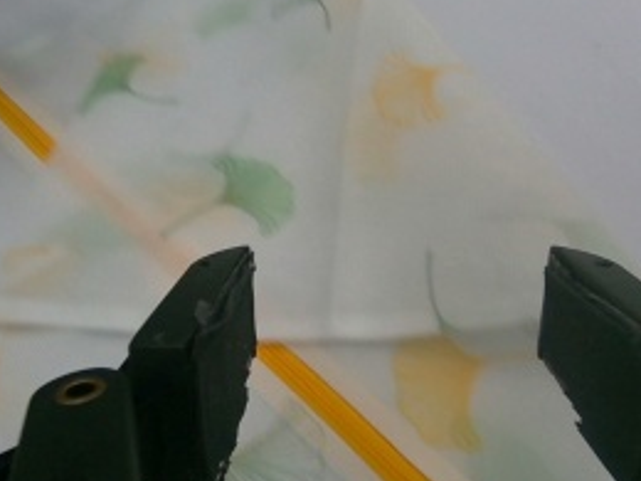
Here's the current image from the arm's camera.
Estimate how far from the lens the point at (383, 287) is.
215 mm
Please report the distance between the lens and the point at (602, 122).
260 mm
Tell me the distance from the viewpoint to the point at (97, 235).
251 mm
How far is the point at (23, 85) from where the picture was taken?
324 mm
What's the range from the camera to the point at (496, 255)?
218 mm
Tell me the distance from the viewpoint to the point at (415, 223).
232 mm
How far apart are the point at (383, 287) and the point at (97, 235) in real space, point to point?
133 mm
